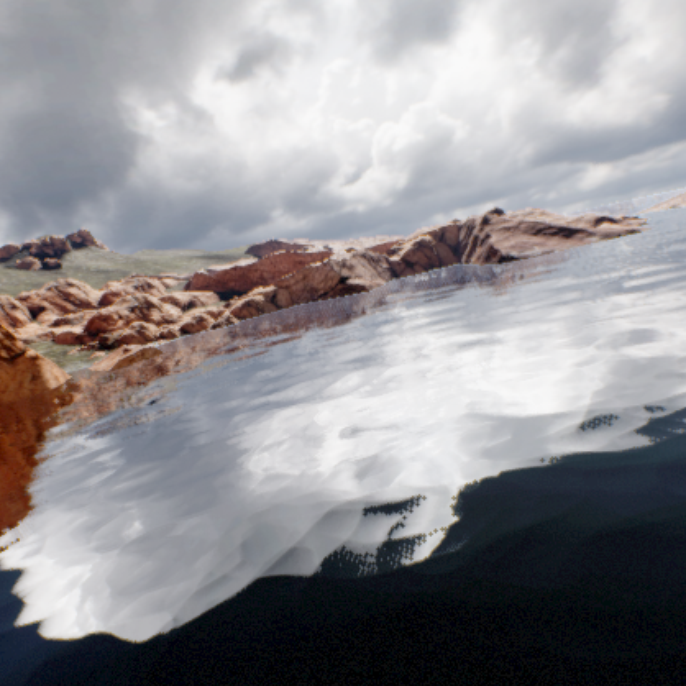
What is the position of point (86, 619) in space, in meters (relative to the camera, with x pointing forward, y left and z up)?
(13.80, 7.41, -7.94)

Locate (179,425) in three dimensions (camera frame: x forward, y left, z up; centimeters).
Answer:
(3370, 1083, -552)

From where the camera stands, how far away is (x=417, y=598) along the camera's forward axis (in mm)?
12283

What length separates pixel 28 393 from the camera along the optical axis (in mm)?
63181

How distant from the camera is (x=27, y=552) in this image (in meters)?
19.1

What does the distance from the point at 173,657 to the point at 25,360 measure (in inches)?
2488

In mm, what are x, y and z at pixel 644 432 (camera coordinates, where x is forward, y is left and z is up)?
(19302, -10820, -3316)

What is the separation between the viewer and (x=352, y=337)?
2177 inches

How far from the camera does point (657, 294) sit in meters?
43.7

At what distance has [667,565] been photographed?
11994 millimetres

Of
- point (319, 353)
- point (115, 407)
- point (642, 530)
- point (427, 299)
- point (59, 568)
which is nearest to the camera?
point (642, 530)

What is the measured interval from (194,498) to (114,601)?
6.83 metres

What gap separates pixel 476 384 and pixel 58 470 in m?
24.6

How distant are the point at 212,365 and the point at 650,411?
44180mm

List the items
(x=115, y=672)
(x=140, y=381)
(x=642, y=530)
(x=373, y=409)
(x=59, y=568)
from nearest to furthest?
(x=115, y=672) → (x=642, y=530) → (x=59, y=568) → (x=373, y=409) → (x=140, y=381)

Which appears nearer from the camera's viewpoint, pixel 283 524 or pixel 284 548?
pixel 284 548

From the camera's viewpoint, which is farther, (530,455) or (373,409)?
(373,409)

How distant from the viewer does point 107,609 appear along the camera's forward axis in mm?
14119

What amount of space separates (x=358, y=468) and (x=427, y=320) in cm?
3613

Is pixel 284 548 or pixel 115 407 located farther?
pixel 115 407

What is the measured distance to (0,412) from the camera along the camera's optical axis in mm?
55234

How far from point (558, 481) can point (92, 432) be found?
32.3 meters

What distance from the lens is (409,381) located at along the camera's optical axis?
32900 mm
